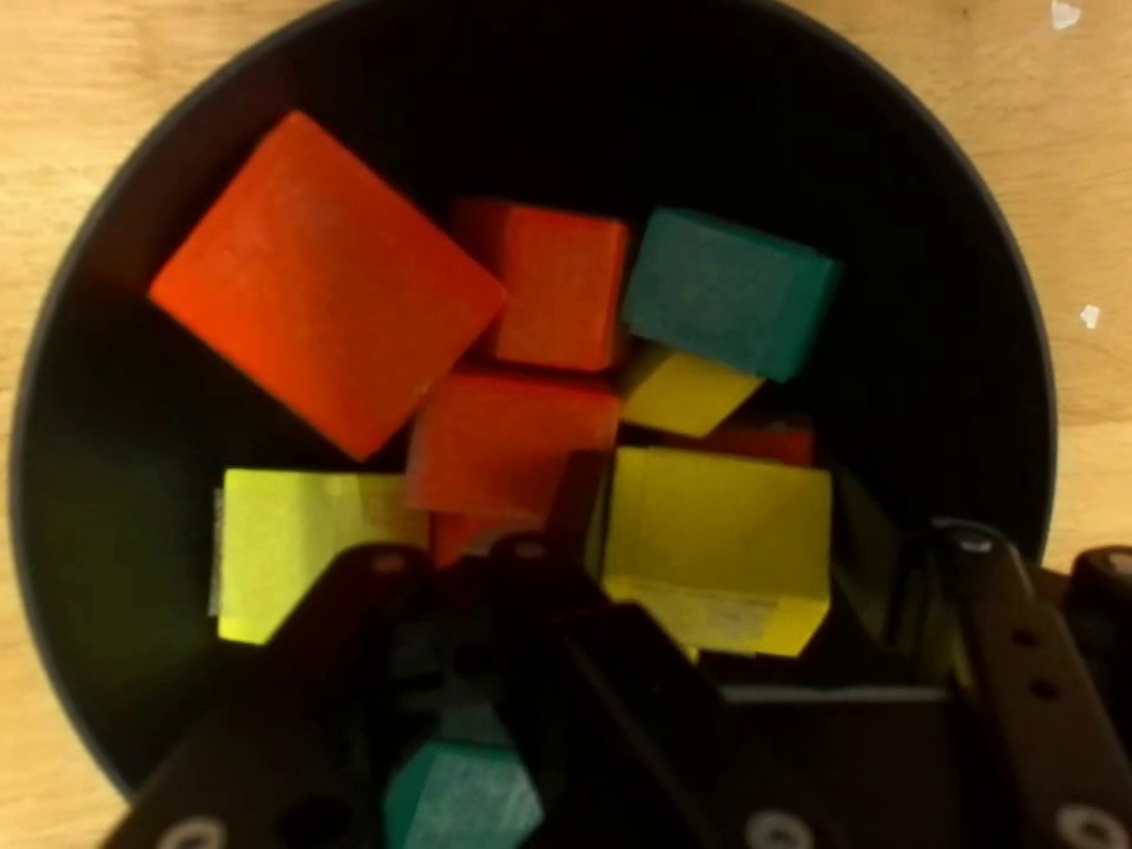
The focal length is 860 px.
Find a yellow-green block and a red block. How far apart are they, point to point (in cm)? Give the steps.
Yellow-green block: at (721, 520), depth ≈ 15.6 cm
Red block: at (552, 251), depth ≈ 15.5 cm
Gap in the image plane ≈ 5.7 cm
Depth gap = 15.6 − 15.5 = 0.1 cm
Total distance = √(gap in the image plane² + depth gap²) = √(5.7² + 0.1²) = 5.7 cm
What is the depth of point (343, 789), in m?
0.081
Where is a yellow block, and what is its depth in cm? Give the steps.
Position in the image: (684, 390)
Edge pixels: (624, 377), (734, 410)
Size in the image = √((734 − 624)² + (410 − 377)²) = 115 px
Real size ≈ 2.3 cm
Depth = focal length × real size ÷ size in the image = 860 × 2.3 ÷ 115 = 17.2 cm
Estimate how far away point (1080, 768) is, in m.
0.075
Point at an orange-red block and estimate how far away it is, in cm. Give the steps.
Position in the image: (316, 281)
Edge pixels: (218, 199), (440, 376)
Size in the image = √((440 − 218)² + (376 − 199)²) = 284 px
Real size ≈ 4.5 cm
Depth = focal length × real size ÷ size in the image = 860 × 4.5 ÷ 284 = 13.6 cm
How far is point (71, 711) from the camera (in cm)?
13.6
